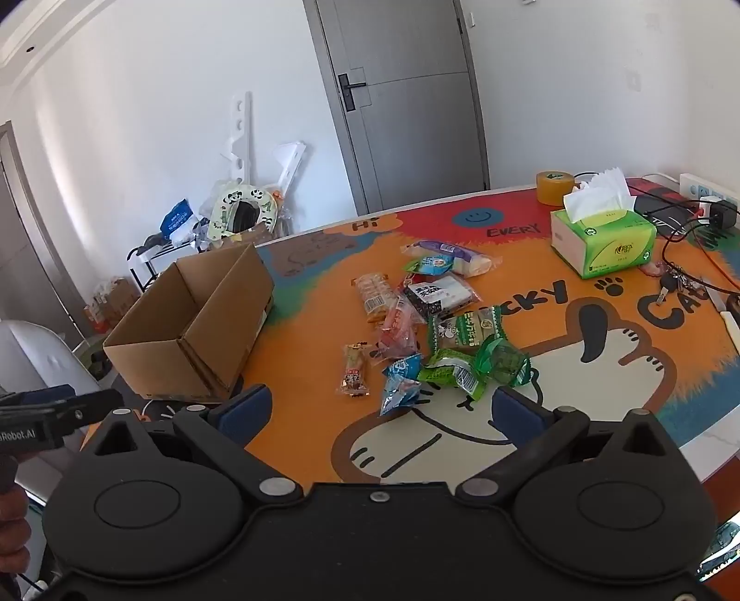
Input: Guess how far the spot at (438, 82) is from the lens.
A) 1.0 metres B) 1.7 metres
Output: B
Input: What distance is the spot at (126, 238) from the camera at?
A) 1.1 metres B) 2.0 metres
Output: B
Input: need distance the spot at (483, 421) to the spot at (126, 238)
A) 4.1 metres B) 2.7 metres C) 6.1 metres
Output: B
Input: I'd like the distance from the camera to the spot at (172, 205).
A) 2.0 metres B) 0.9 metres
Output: A
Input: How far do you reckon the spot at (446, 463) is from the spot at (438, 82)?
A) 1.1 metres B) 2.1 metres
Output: B
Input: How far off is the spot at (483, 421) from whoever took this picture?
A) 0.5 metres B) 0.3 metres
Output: B
